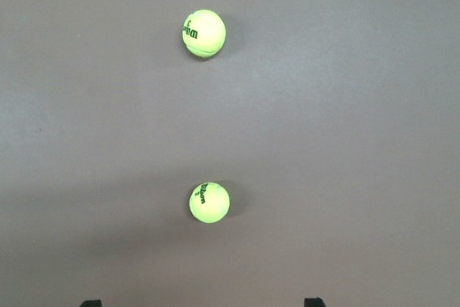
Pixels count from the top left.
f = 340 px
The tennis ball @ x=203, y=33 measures 6.6 cm across.
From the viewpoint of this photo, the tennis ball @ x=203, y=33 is 51.5 cm away.
